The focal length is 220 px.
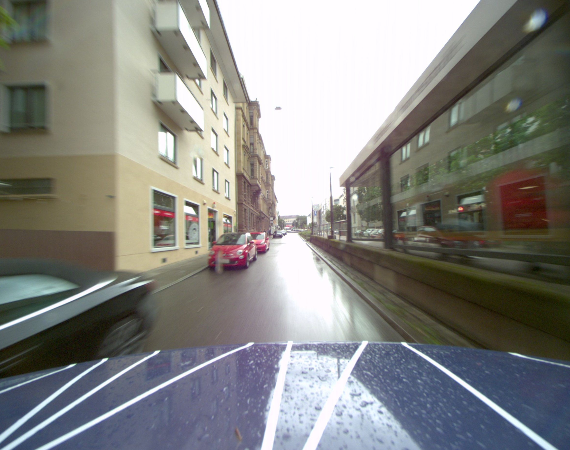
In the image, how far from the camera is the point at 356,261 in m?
7.18

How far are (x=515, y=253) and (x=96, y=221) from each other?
9.61 metres

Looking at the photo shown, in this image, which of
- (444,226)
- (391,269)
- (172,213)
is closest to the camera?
(444,226)

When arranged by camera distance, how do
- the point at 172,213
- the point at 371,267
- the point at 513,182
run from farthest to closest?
the point at 172,213 > the point at 371,267 > the point at 513,182

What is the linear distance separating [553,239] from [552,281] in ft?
1.54

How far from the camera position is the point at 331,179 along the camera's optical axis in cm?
1231

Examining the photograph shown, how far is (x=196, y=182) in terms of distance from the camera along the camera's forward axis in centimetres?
1324

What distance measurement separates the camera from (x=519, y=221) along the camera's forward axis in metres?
2.15

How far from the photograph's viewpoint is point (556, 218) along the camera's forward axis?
2.01 metres

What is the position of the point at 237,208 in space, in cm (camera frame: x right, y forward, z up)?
(-544, 2554, 190)

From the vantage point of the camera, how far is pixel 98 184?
716 centimetres

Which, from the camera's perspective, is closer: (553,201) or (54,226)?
(553,201)

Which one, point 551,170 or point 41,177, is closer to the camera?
point 551,170

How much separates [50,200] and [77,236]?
138 cm

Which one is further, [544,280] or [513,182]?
[513,182]

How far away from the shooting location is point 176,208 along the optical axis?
1084 centimetres

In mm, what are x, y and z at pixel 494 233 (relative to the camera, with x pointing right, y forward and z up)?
(2402, 2469, -98)

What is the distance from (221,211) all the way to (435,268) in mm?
16060

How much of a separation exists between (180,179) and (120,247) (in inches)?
199

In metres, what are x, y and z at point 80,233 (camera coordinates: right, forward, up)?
(-6.38, 7.10, -0.27)

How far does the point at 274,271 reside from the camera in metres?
8.94

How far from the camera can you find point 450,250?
313cm

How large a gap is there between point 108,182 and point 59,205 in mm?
1743
